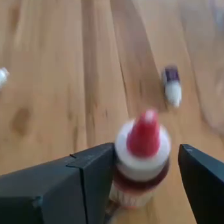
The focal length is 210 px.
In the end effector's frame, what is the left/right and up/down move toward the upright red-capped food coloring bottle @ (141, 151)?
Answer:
0.5 centimeters left, 0.9 centimeters up.
